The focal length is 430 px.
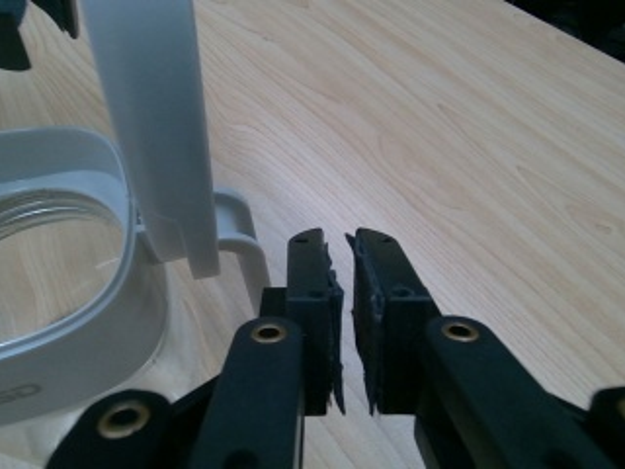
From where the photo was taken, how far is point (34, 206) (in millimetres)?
142

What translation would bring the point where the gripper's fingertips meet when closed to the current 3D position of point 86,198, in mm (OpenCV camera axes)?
(-81, -18, 25)

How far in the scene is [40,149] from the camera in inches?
5.23

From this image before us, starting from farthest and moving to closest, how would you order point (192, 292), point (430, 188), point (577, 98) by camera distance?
point (577, 98), point (430, 188), point (192, 292)

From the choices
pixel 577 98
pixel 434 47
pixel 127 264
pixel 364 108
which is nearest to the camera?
pixel 127 264

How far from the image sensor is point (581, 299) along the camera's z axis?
22.7cm

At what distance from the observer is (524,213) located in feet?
0.85

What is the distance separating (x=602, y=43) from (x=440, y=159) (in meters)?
1.98

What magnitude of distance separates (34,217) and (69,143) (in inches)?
1.29

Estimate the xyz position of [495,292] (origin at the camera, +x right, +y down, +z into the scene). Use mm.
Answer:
(97, 31, 226)

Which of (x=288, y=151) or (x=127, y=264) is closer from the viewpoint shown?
(x=127, y=264)

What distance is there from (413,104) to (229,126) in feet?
0.45

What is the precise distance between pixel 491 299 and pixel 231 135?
0.19 meters

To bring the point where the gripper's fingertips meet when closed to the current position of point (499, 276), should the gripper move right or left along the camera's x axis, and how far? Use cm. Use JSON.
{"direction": "right", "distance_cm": 9.5}

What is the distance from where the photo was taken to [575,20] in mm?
1763

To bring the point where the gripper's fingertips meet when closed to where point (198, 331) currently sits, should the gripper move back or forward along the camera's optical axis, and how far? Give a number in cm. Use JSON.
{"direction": "forward", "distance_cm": 9.1}

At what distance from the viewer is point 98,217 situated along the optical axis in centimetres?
14.4

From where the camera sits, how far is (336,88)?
0.33m

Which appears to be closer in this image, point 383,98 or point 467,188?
point 467,188

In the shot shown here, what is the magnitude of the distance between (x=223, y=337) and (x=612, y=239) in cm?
23.0

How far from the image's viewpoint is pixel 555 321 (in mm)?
218

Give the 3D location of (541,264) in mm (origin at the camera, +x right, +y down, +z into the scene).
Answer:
(128, 17, 239)

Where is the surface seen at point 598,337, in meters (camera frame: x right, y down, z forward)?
(0.144, 0.052, 0.215)

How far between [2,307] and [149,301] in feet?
0.46

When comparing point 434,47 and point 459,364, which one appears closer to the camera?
point 459,364

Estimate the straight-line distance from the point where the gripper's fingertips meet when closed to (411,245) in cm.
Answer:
13.8

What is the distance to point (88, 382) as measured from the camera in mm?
107
